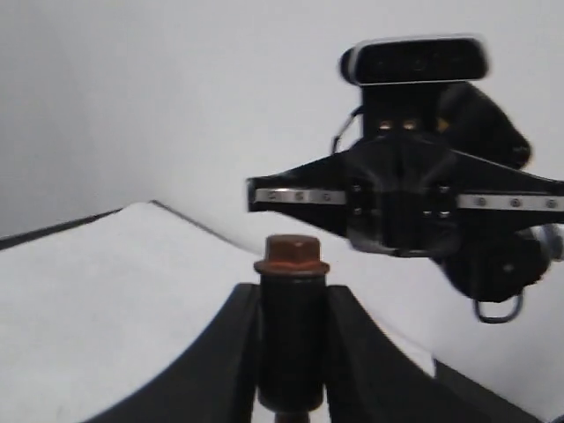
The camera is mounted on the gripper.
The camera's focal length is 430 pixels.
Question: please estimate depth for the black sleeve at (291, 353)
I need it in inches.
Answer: 4.1 inches.

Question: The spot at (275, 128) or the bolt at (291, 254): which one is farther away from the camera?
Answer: The spot at (275, 128).

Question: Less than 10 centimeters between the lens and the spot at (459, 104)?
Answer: No.

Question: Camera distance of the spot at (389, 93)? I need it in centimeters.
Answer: 22.0 centimeters.

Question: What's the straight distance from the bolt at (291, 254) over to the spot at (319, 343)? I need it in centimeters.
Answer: 2.3 centimeters.

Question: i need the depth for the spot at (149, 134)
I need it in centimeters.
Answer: 84.8 centimeters.

